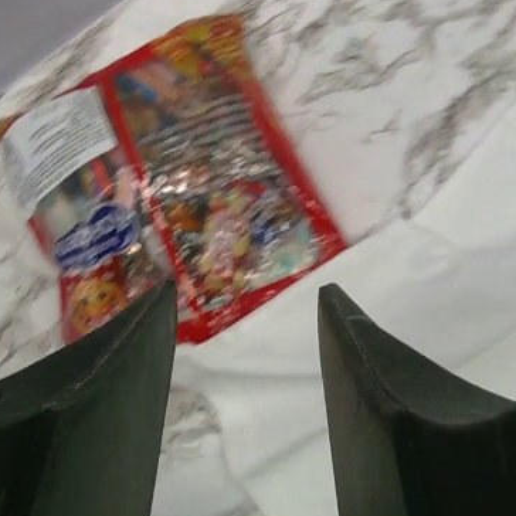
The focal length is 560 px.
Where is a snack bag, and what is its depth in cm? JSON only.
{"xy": [199, 197], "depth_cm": 36.3}
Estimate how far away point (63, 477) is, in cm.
6.7
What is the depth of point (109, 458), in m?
0.086
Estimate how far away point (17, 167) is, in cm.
38.2
